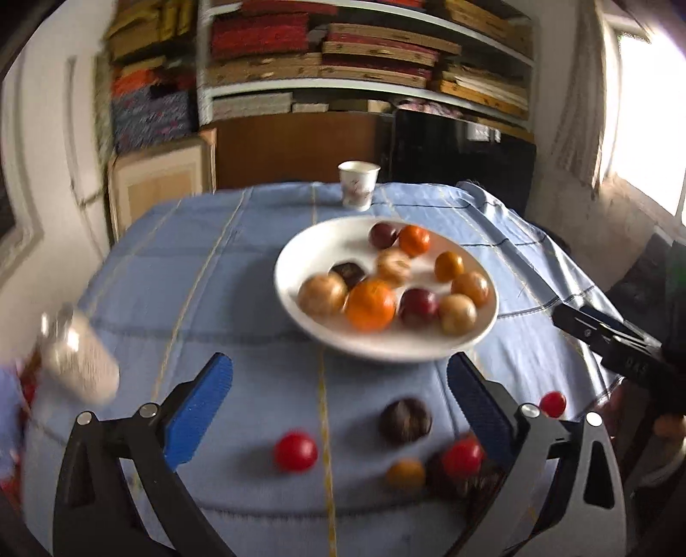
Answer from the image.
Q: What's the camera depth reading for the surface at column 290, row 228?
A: 430 mm
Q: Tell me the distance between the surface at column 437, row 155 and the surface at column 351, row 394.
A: 1291 mm
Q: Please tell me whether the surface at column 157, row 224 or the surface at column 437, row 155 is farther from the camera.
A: the surface at column 437, row 155
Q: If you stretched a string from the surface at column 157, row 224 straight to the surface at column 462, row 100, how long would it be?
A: 1516 mm
